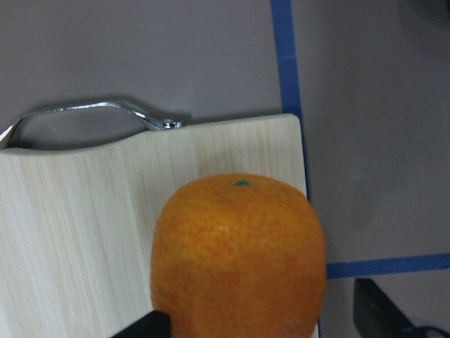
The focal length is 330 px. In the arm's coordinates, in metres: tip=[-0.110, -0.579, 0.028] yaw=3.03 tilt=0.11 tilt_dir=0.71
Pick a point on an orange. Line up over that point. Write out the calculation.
Orange: pixel (239, 254)
Going straight down, the gripper lands at: (252, 258)
Gap right in the picture ≈ -0.004 m
Gap up in the picture ≈ 0.034 m
Picture right, in the arm's axes = (cos(yaw), sin(yaw)) = (cos(3.03), sin(3.03)) = (-0.994, 0.111)
Picture up, in the arm's axes = (-sin(yaw), cos(yaw)) = (-0.111, -0.994)
Move = gap right * picture right + gap up * picture up = -0.004 * (-0.994, 0.111) + 0.034 * (-0.111, -0.994) = (0.000, -0.034) m
Target = tip + move = (-0.110, -0.579) + (0.000, -0.034) = (-0.110, -0.613) m
Length of the move = sqrt(0.000^2 + (-0.034)^2) = 0.034 m
Already lined up (within 0.02 m)? 0.034 >= 0.02, so no
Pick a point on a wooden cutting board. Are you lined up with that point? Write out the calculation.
Wooden cutting board: pixel (70, 224)
Going straight down, the gripper lands at: (252, 258)
Gap right in the picture ≈ -0.101 m
Gap up in the picture ≈ 0.025 m
Picture right, in the arm's axes = (cos(yaw), sin(yaw)) = (cos(3.03), sin(3.03)) = (-0.994, 0.111)
Picture up, in the arm's axes = (-sin(yaw), cos(yaw)) = (-0.111, -0.994)
Move = gap right * picture right + gap up * picture up = -0.101 * (-0.994, 0.111) + 0.025 * (-0.111, -0.994) = (0.098, -0.036) m
Target = tip + move = (-0.110, -0.579) + (0.098, -0.036) = (-0.012, -0.615) m
Length of the move = sqrt(0.098^2 + (-0.036)^2) = 0.104 m
Lined up (within 0.02 m)? 0.104 >= 0.02, so no
